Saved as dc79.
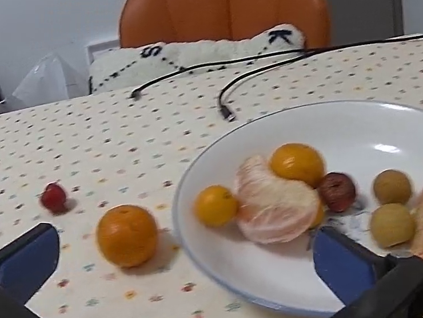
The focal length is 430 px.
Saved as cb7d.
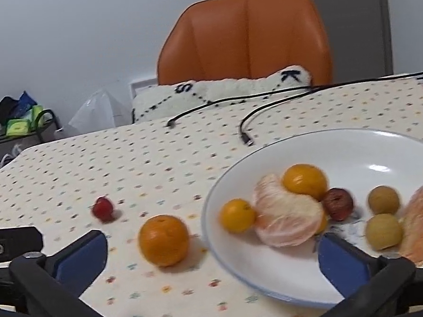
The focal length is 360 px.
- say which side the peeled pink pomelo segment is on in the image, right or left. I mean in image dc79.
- right
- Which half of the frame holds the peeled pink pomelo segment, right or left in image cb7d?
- right
